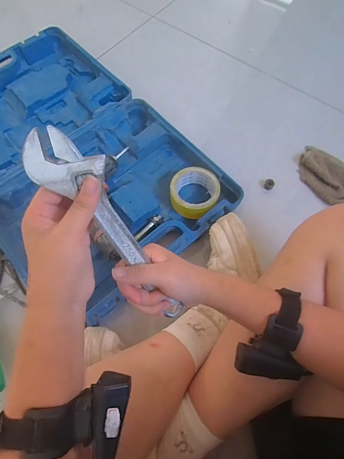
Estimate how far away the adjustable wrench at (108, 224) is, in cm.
29.3
